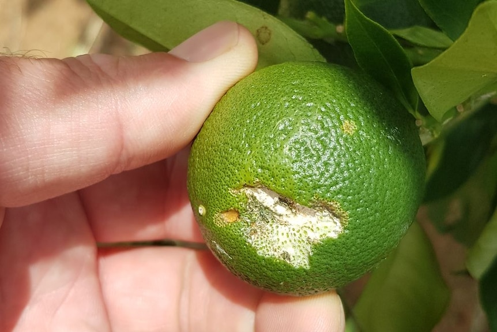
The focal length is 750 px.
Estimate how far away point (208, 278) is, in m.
0.22
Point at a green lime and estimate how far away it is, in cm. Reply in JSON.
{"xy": [305, 176], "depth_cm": 15.3}
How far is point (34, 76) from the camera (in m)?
0.16
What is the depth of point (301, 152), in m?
0.15
